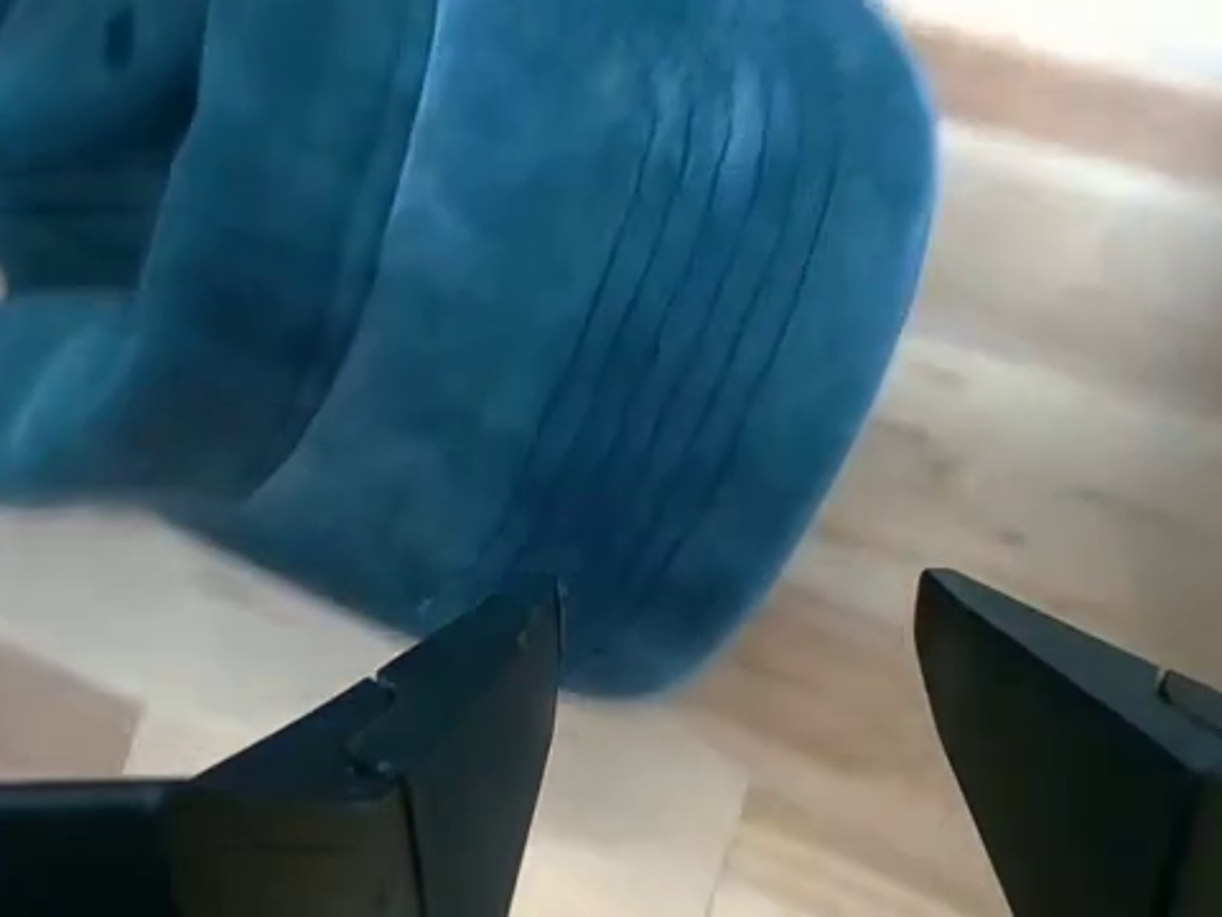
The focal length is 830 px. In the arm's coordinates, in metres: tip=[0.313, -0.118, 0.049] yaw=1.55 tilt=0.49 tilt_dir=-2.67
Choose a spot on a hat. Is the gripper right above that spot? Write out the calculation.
Hat: at (459, 258)
Spot straight below the gripper: (771, 593)
Offset right in the image ≈ -0.040 m
Offset up in the image ≈ 0.046 m
Image right, in the arm's axes = (cos(yaw), sin(yaw)) = (cos(1.55), sin(1.55)) = (0.021, 1.000)
Image up, in the arm's axes = (-sin(yaw), cos(yaw)) = (-1.000, 0.021)
Move = offset right × image right + offset up × image up = -0.040 × (0.021, 1.000) + 0.046 × (-1.000, 0.021) = (-0.047, -0.039) m
New position = tip + move = (0.313, -0.118) + (-0.047, -0.039) = (0.266, -0.157) m
Length of the move = √((-0.047)² + (-0.039)²) = 0.061 m
Lined up (within 0.02 m)? 0.061 ≥ 0.02, so no
